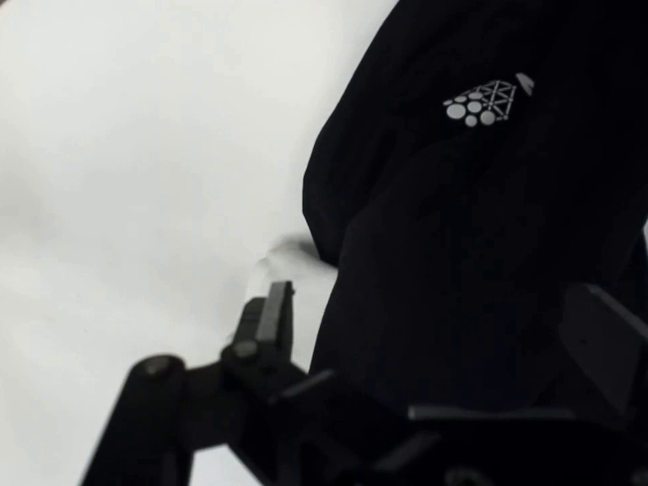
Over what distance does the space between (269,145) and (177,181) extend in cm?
7.6

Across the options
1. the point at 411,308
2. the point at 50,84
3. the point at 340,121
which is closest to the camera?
the point at 411,308

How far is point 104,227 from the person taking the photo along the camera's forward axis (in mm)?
383

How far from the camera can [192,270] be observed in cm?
38.0

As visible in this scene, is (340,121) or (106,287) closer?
(340,121)

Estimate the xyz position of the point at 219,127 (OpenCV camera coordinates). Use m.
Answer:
(-0.071, -0.078, 0.338)

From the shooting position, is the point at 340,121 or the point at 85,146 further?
the point at 85,146

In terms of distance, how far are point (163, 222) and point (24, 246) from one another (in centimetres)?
12.8

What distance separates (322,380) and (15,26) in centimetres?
37.0

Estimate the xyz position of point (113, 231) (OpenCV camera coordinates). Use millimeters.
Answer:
(-162, -9, 383)

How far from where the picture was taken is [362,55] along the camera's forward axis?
0.993 feet

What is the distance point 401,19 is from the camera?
27.9 cm

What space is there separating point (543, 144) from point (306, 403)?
199 millimetres

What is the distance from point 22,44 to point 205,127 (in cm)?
14.1

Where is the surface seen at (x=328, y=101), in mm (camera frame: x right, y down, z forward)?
(3, -91, 317)

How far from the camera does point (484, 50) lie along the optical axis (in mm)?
263

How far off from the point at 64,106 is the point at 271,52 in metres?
0.16

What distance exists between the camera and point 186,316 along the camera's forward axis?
395 millimetres

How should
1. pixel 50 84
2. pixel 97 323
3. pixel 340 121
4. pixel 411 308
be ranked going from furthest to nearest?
pixel 97 323 → pixel 50 84 → pixel 340 121 → pixel 411 308

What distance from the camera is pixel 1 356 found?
17.81 inches

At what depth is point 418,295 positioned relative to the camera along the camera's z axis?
24.4cm

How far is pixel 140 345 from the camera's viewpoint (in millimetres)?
414

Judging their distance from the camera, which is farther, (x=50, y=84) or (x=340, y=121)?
(x=50, y=84)
